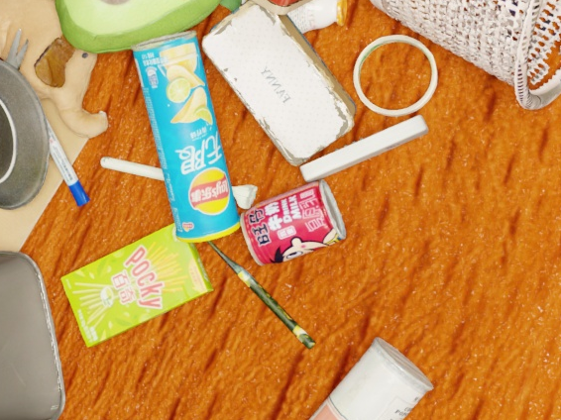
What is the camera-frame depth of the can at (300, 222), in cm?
94.1
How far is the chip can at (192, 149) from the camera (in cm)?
94.3
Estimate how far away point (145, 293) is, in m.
0.997
